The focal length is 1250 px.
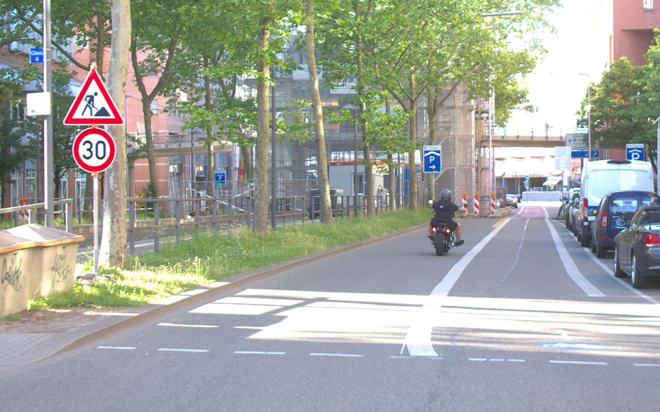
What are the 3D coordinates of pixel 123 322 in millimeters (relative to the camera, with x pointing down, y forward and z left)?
(1252, 13536, 2241)

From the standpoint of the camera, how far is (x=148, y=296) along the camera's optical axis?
16.1 m

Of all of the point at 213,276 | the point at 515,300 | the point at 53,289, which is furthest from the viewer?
the point at 213,276

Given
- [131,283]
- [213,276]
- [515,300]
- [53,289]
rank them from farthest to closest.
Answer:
[213,276]
[515,300]
[131,283]
[53,289]

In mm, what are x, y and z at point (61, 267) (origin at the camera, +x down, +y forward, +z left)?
(725, 14725, 3168)

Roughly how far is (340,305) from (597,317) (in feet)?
11.1

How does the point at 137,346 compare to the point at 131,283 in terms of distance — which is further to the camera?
the point at 131,283

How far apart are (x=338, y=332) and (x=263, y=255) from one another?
10.5 m

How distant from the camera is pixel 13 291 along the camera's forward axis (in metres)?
13.4

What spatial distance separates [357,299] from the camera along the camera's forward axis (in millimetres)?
17707

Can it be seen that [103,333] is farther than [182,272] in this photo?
No

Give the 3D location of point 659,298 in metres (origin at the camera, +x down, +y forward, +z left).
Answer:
(1.38, 18.67, -4.92)

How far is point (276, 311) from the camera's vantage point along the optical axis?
1580 cm

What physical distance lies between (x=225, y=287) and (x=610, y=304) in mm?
5526

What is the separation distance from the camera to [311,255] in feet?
87.5

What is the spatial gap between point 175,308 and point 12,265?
240 centimetres

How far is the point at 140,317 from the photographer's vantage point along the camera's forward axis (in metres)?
14.0

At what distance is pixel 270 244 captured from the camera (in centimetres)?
2824

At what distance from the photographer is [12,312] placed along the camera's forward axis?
13.2m

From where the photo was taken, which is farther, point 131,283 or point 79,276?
point 131,283

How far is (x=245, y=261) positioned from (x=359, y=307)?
6846 millimetres

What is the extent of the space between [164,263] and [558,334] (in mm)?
8726

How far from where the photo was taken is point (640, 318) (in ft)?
51.5
